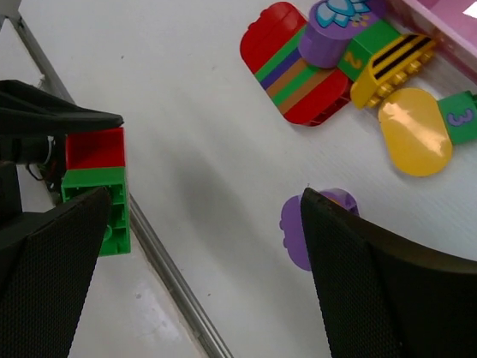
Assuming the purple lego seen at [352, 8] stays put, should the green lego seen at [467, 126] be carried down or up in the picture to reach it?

up

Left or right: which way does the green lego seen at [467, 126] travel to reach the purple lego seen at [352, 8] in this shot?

left

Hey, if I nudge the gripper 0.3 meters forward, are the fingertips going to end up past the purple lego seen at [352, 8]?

yes

